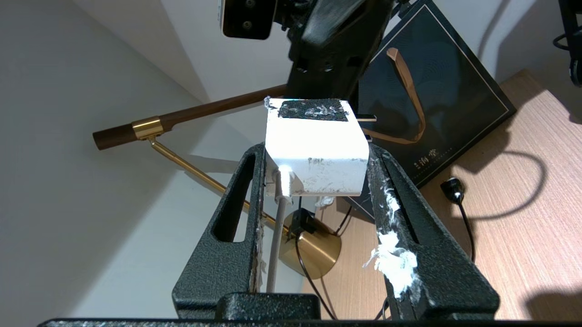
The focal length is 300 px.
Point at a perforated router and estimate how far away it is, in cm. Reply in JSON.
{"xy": [316, 143], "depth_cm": 13.4}
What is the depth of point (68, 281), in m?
0.405
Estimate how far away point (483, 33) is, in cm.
49.8
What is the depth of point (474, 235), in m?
0.414
